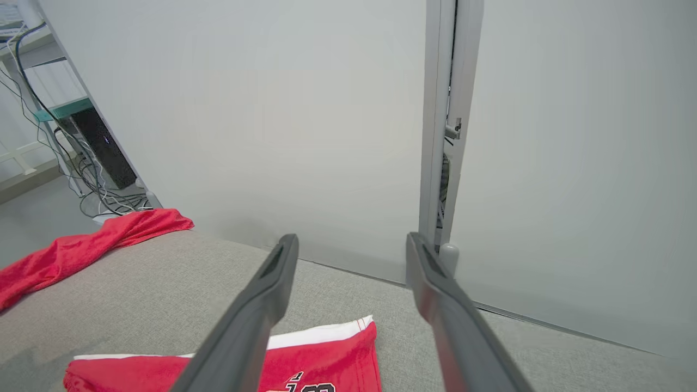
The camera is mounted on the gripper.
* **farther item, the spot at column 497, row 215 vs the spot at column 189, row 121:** the spot at column 189, row 121
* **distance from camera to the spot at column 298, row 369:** 9.7 inches
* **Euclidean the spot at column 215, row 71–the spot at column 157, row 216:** 12.3 inches
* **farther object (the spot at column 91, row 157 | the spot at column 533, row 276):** the spot at column 91, row 157
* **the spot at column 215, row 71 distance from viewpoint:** 20.9 inches
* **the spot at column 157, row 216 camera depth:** 21.0 inches
